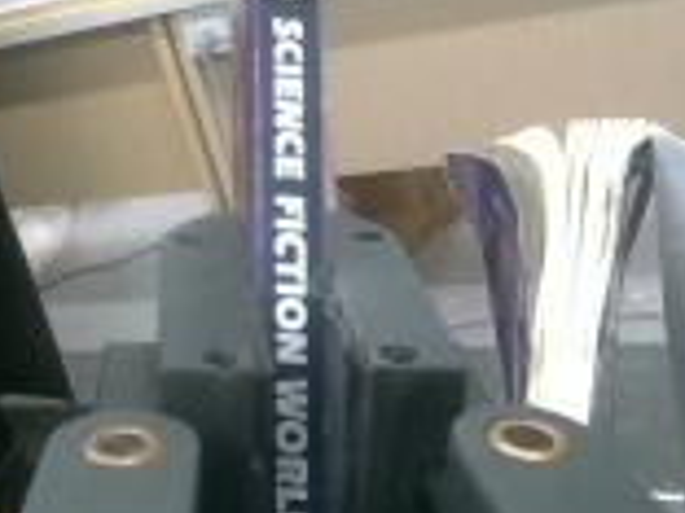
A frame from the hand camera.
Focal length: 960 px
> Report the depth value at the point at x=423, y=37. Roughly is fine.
1.5 m
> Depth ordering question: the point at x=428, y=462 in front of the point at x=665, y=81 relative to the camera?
yep
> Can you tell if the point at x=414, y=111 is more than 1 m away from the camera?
yep
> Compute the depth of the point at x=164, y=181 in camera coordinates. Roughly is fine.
1.8 m
